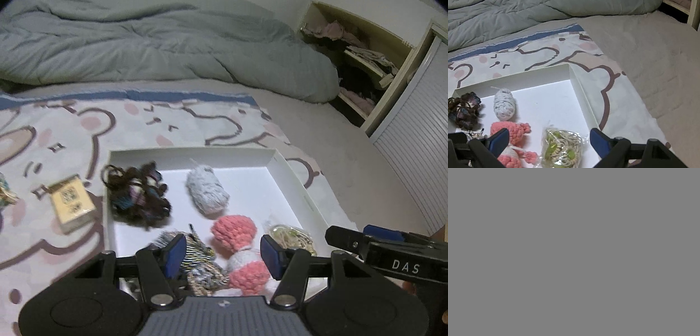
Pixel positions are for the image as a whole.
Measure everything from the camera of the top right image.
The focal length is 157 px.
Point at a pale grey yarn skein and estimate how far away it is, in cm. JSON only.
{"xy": [505, 104], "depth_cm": 31.1}
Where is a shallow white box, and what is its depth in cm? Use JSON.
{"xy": [579, 88], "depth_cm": 32.3}
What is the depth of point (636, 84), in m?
0.381
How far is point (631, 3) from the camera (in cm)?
70.1
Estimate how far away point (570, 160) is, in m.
0.219
